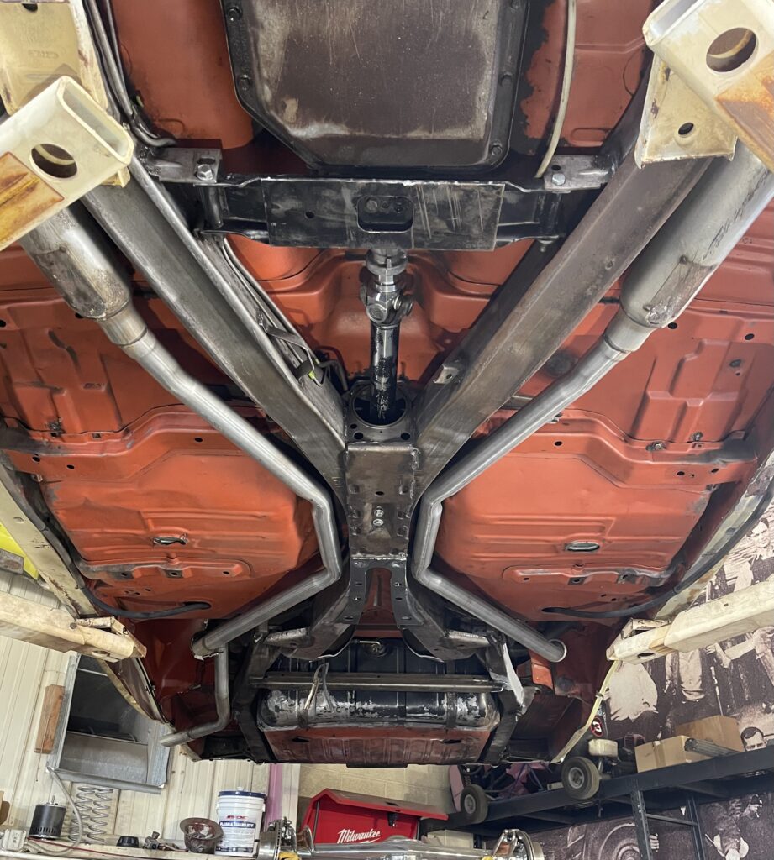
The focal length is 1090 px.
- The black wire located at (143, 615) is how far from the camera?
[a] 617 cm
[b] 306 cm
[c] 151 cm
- b
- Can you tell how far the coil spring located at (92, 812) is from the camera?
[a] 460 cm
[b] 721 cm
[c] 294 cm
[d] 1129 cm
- a
